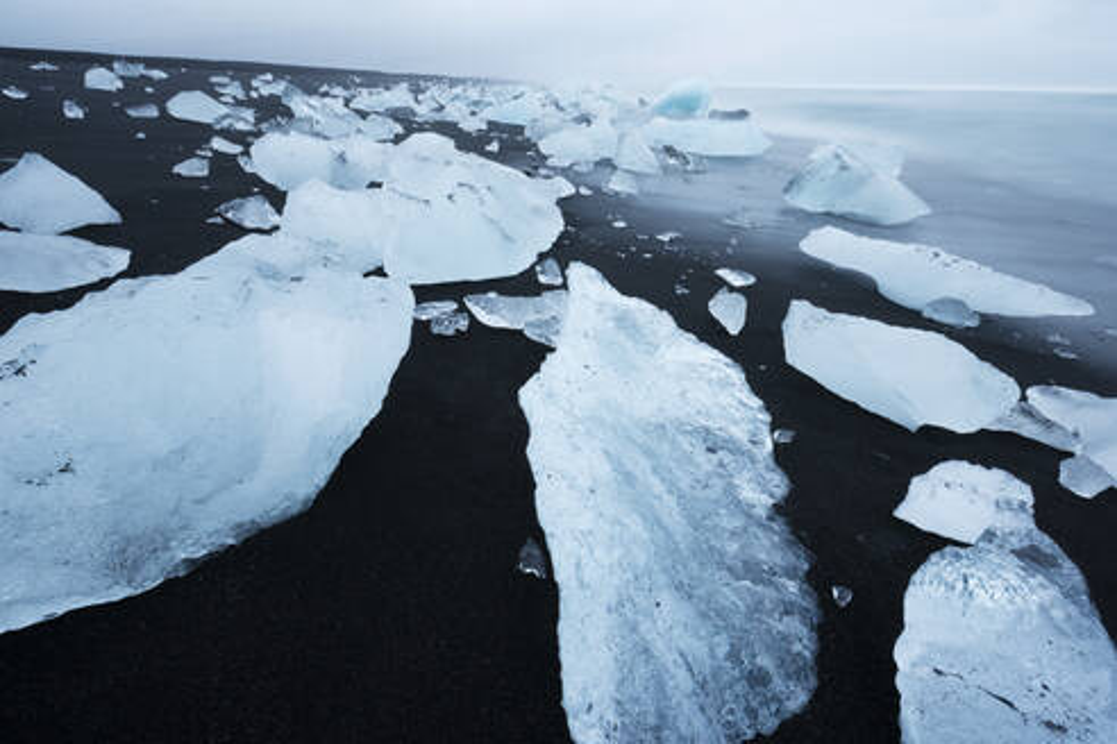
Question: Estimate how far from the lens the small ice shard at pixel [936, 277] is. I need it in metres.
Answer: Around 3.68 m.

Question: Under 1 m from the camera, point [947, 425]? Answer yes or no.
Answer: no

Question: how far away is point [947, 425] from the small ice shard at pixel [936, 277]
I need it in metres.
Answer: I'd say 1.48 m.

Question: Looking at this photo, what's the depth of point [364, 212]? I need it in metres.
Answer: It's about 3.64 m away.

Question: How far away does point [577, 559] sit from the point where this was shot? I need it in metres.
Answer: It's about 1.90 m away.

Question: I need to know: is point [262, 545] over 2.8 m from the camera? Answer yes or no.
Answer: no

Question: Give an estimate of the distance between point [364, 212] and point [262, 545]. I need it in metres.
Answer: About 2.24 m apart.

